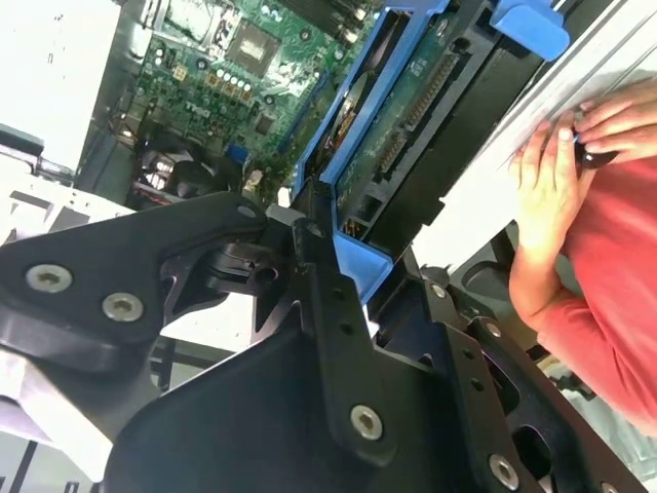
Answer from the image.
1. Is the spot at (x=101, y=292) more in the foreground than the spot at (x=88, y=63)?
yes
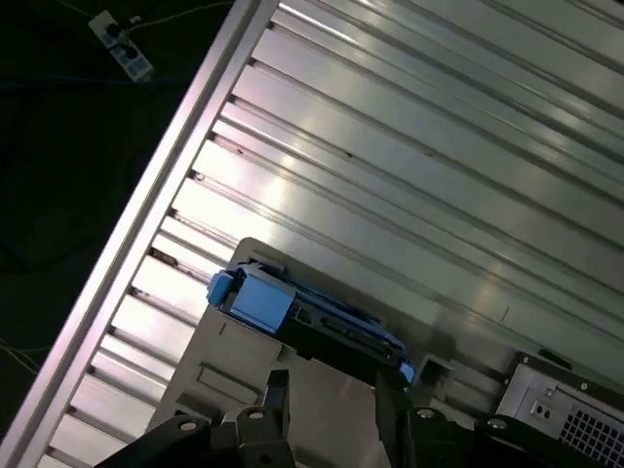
2. Is the spot at (x=613, y=97) more in the foreground than the spot at (x=520, y=427)?
no
